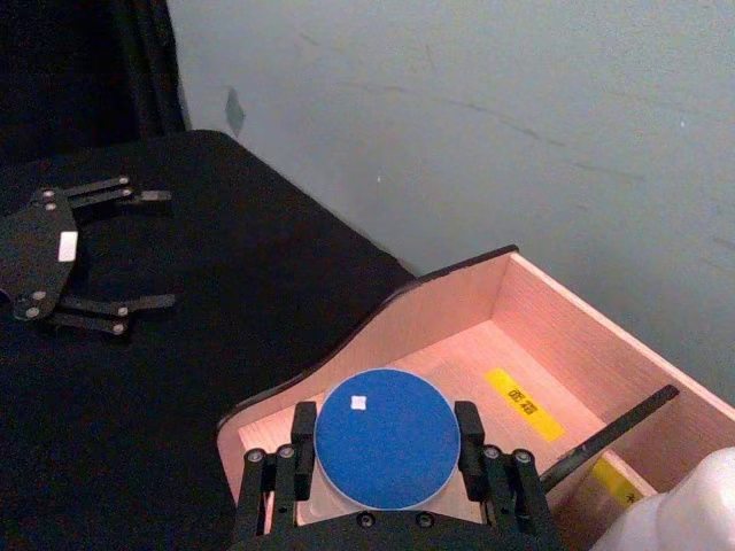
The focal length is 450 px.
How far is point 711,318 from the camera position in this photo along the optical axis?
10.23 inches

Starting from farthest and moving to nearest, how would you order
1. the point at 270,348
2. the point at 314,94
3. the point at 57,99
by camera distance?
the point at 57,99 > the point at 314,94 > the point at 270,348

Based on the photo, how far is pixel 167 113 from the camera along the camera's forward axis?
0.820 meters

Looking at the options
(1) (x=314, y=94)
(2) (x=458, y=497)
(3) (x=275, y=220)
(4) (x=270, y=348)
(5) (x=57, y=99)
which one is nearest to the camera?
(2) (x=458, y=497)

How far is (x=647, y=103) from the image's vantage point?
0.808ft

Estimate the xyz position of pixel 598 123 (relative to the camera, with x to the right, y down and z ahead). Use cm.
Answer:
(14.1, -9.2, 27.0)

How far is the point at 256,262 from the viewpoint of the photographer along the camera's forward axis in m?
0.475

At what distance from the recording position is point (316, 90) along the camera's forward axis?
0.493m

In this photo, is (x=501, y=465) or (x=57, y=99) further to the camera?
(x=57, y=99)

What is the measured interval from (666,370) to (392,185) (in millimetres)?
302

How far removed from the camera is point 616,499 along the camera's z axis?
0.591 ft

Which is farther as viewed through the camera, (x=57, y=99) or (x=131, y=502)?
(x=57, y=99)

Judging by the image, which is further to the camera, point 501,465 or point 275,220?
point 275,220

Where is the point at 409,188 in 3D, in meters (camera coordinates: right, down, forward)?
(0.042, -0.083, 0.431)

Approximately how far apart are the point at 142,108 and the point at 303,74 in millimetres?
444

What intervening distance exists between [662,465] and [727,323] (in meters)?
0.097

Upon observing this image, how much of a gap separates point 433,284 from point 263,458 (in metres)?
0.139

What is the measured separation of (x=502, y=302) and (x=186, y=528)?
0.236 metres

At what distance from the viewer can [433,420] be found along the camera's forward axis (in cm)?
15.0

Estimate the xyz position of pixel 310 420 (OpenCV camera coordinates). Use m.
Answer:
(-0.018, 0.048, 0.148)

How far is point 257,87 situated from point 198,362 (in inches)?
15.49

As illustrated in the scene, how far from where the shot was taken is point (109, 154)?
66.3cm

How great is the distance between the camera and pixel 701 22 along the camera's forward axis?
0.708 ft
